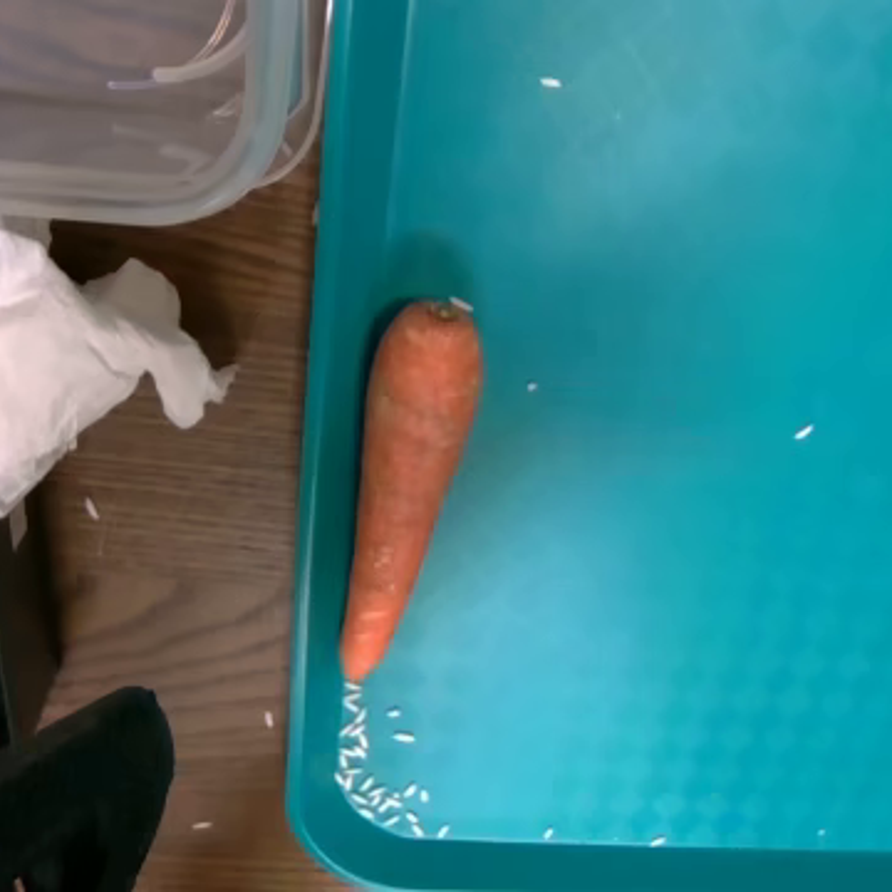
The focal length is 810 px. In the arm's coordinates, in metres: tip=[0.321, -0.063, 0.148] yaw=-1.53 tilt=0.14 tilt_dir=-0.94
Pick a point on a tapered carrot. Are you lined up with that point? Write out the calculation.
Tapered carrot: pixel (422, 392)
Going straight down, the gripper lands at: (491, 370)
Gap right in the image ≈ -0.019 m
Gap up in the image ≈ 0.003 m
Image right, in the arm's axes = (cos(yaw), sin(yaw)) = (cos(-1.53), sin(-1.53)) = (0.041, -0.999)
Image up, in the arm's axes = (-sin(yaw), cos(yaw)) = (0.999, 0.041)
Move = gap right · image right + gap up · image up = -0.019 · (0.041, -0.999) + 0.003 · (0.999, 0.041) = (0.002, 0.019) m
Goal = tip + move = (0.321, -0.063) + (0.002, 0.019) = (0.323, -0.044) m
Distance to move = √(0.002² + 0.019²) = 0.019 m
Lined up (within 0.02 m)? 0.019 < 0.02, so yes
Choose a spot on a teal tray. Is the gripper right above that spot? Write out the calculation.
Teal tray: pixel (836, 234)
Going straight down, the gripper lands at: (491, 370)
Gap right in the image ≈ 0.099 m
Gap up in the image ≈ 0.039 m
Image right, in the arm's axes = (cos(yaw), sin(yaw)) = (cos(-1.53), sin(-1.53)) = (0.041, -0.999)
Image up, in the arm's axes = (-sin(yaw), cos(yaw)) = (0.999, 0.041)
Move = gap right · image right + gap up · image up = 0.099 · (0.041, -0.999) + 0.039 · (0.999, 0.041) = (0.043, -0.097) m
Goal = tip + move = (0.321, -0.063) + (0.043, -0.097) = (0.364, -0.160) m
Distance to move = √(0.043² + (-0.097)²) = 0.106 m
Lined up (within 0.02 m)? 0.106 ≥ 0.02, so no
